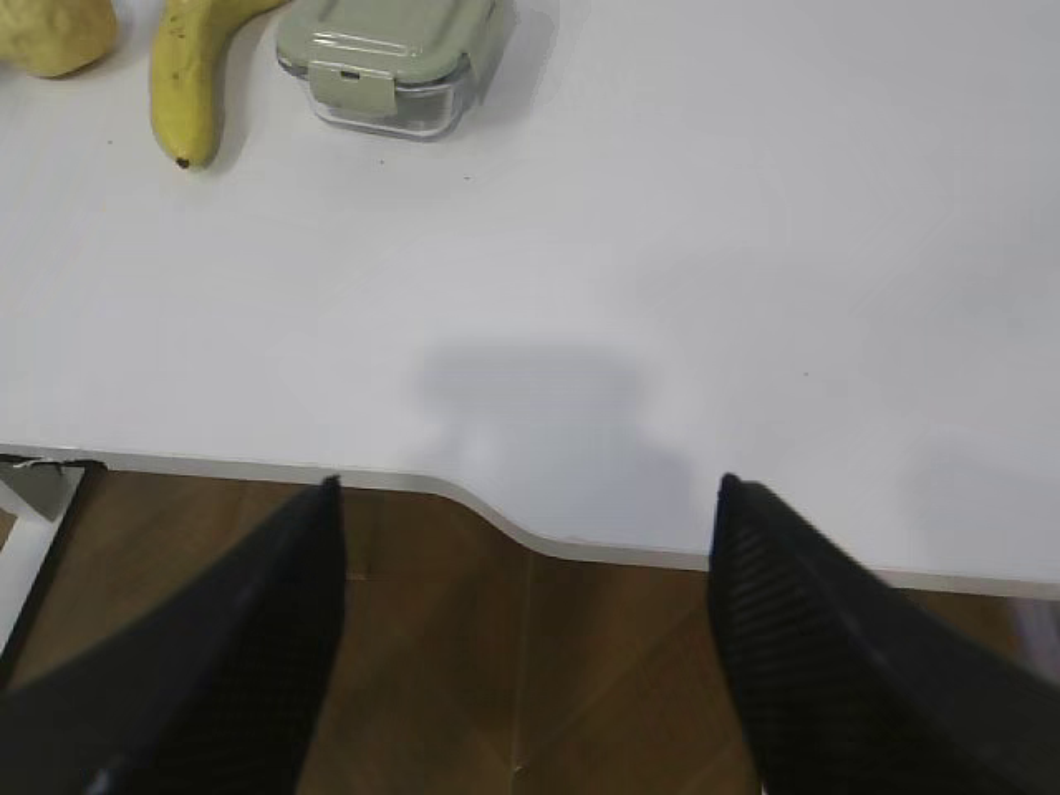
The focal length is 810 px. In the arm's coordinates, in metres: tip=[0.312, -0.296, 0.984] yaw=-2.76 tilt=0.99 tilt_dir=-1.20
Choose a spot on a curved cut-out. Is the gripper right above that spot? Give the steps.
Curved cut-out: at (530, 537)
Spot straight below the gripper: (513, 739)
Offset right in the picture ≈ 0.008 m
Offset up in the picture ≈ 0.077 m
Picture right, in the arm's axes = (cos(yaw), sin(yaw)) = (cos(-2.76), sin(-2.76)) = (-0.928, -0.372)
Picture up, in the arm's axes = (-sin(yaw), cos(yaw)) = (0.372, -0.928)
Move = offset right × picture right + offset up × picture up = 0.008 × (-0.928, -0.372) + 0.077 × (0.372, -0.928) = (0.021, -0.074) m
Goal = tip + move = (0.312, -0.296) + (0.021, -0.074) = (0.333, -0.370) m
Distance to move = √(0.021² + (-0.074)²) = 0.077 m
Lined up (within 0.02 m)? 0.077 ≥ 0.02, so no
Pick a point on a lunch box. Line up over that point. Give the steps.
Lunch box: at (395, 57)
Spot straight below the gripper: (513, 739)
Offset right in the picture ≈ -0.056 m
Offset up in the picture ≈ 0.310 m
Picture right, in the arm's axes = (cos(yaw), sin(yaw)) = (cos(-2.76), sin(-2.76)) = (-0.928, -0.372)
Picture up, in the arm's axes = (-sin(yaw), cos(yaw)) = (0.372, -0.928)
Move = offset right × picture right + offset up × picture up = -0.056 × (-0.928, -0.372) + 0.310 × (0.372, -0.928) = (0.167, -0.267) m
Goal = tip + move = (0.312, -0.296) + (0.167, -0.267) = (0.479, -0.563) m
Distance to move = √(0.167² + (-0.267)²) = 0.315 m
Already lined up (within 0.02 m)? 0.315 ≥ 0.02, so no
